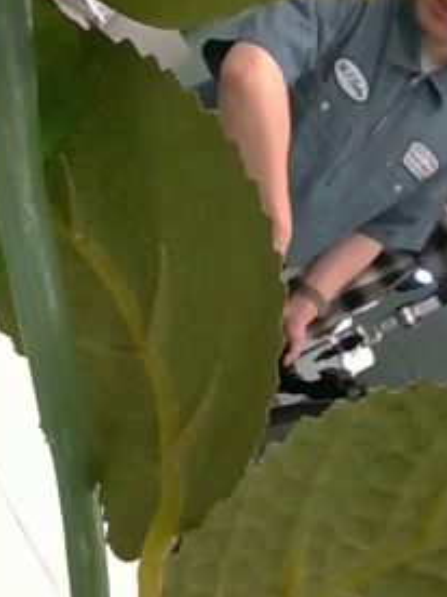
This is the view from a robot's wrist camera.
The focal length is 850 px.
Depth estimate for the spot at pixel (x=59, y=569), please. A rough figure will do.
Approximately 81 cm.
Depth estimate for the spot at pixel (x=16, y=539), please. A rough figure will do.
Approximately 80 cm.
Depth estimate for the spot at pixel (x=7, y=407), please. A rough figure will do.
Approximately 81 cm.
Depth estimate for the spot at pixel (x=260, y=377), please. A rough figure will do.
Approximately 8 cm.
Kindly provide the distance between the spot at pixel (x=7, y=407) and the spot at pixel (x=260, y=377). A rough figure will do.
Approximately 77 cm.
